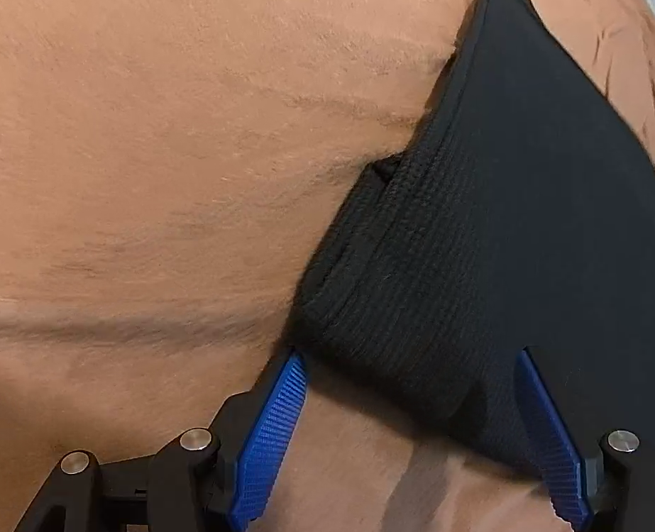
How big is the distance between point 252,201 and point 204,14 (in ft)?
0.238

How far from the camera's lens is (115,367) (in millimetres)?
101

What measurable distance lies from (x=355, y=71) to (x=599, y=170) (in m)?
0.202

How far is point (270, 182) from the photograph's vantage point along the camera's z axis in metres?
0.136

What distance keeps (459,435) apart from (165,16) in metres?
0.183

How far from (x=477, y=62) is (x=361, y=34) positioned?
2.75 inches

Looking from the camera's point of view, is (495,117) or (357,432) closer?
(357,432)

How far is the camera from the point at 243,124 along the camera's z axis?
0.135m

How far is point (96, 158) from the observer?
0.356ft

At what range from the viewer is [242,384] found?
11.7cm

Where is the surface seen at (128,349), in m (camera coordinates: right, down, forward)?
(-0.052, 0.022, 0.104)

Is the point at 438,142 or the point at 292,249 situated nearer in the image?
the point at 292,249

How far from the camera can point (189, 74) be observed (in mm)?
128

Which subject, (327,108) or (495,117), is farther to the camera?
(495,117)

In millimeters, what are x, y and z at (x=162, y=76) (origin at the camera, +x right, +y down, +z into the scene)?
(-55, -58, 123)

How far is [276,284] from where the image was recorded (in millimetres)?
130

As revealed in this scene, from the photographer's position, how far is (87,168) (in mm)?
107

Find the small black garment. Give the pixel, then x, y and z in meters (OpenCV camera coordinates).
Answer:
[515, 209], at (0.087, -0.026, 0.189)

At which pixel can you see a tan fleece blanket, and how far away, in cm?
(118,144), 11.2 cm
